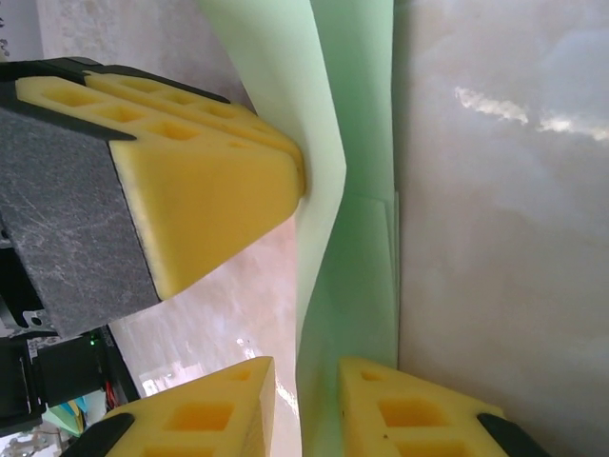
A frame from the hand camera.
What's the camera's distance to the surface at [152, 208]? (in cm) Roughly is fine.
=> 7 cm
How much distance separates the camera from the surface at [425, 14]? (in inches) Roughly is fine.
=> 3 in
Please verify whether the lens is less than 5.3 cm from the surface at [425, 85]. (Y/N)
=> N
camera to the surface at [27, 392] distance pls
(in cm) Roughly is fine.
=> 34 cm
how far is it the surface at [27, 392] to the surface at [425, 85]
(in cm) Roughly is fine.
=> 43 cm
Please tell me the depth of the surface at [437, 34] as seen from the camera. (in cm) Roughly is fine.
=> 7 cm
